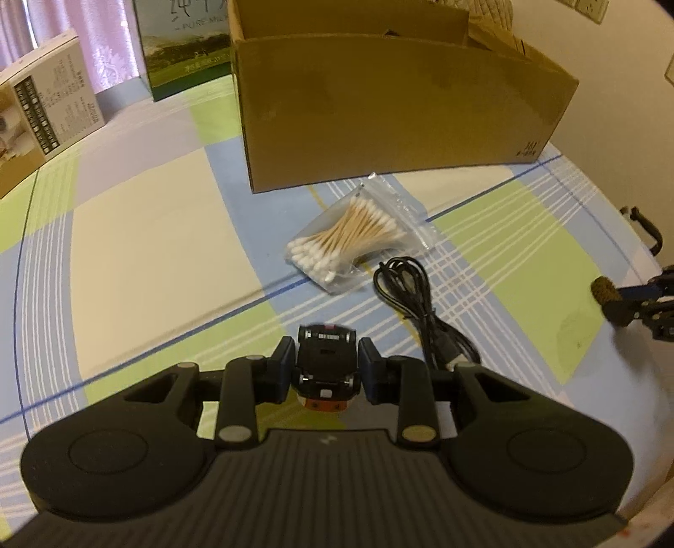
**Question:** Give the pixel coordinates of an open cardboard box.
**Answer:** (396, 110)

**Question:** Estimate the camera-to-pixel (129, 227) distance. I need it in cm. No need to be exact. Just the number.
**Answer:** 22

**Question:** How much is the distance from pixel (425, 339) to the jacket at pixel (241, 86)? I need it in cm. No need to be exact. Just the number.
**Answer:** Not in view.

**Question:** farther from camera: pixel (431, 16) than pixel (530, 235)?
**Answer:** Yes.

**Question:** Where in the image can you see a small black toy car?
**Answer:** (326, 358)

